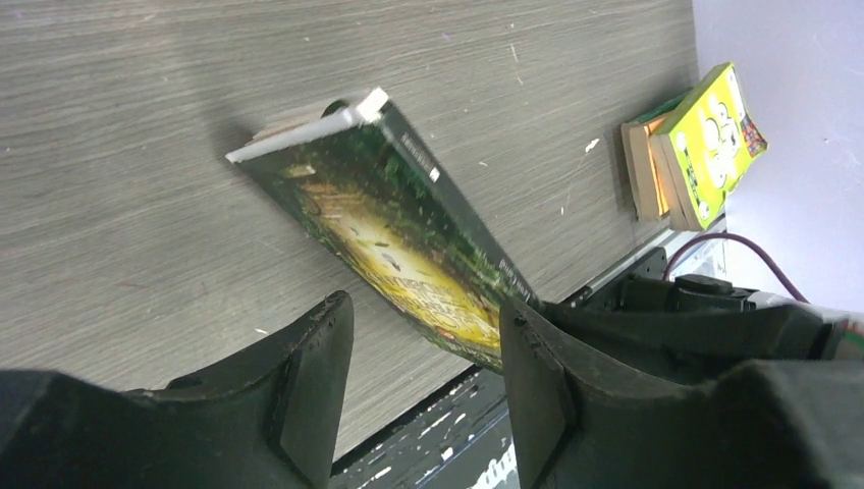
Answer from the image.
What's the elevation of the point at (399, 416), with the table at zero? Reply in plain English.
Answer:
Its height is 0.0 cm.
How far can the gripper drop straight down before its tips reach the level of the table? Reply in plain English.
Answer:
The tips are 18.7 cm up.
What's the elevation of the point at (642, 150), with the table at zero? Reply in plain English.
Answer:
It's 3.6 cm up.
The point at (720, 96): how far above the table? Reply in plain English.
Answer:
Its height is 6.6 cm.
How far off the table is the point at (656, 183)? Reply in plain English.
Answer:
It's 4.5 cm up.
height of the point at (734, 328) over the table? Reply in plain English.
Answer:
It's 24.8 cm up.
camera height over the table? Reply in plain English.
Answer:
The camera is at 30.8 cm.
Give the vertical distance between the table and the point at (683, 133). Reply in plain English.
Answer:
Its height is 6.8 cm.
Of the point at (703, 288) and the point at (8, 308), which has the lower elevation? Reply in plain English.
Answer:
It's the point at (8, 308).
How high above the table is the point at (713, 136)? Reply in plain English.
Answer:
It's 7.0 cm up.
